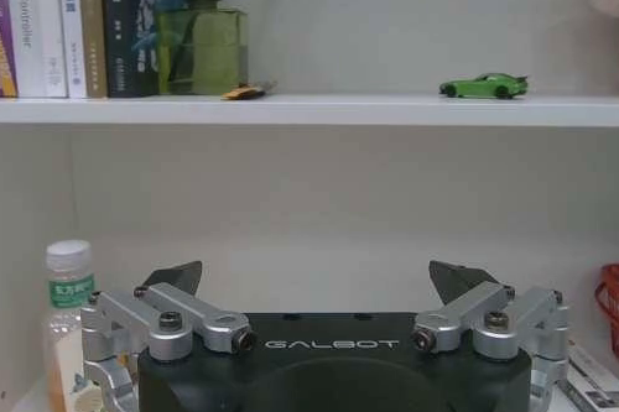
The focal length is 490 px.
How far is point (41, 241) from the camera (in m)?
0.595
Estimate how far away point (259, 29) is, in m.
0.628
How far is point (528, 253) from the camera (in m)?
0.668
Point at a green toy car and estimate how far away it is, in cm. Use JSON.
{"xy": [484, 85], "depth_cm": 46.8}
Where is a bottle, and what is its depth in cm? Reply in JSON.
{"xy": [73, 351], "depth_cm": 45.9}
